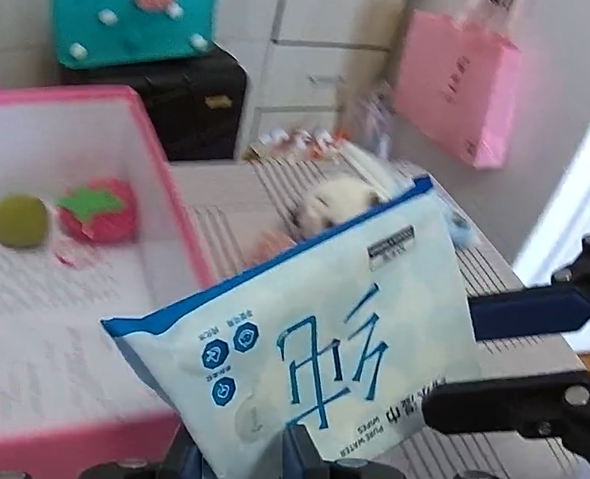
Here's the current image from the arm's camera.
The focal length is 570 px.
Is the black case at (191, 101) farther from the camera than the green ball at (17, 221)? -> Yes
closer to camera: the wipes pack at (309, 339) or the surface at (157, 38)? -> The wipes pack at (309, 339)
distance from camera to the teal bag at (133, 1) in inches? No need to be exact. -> 36 inches
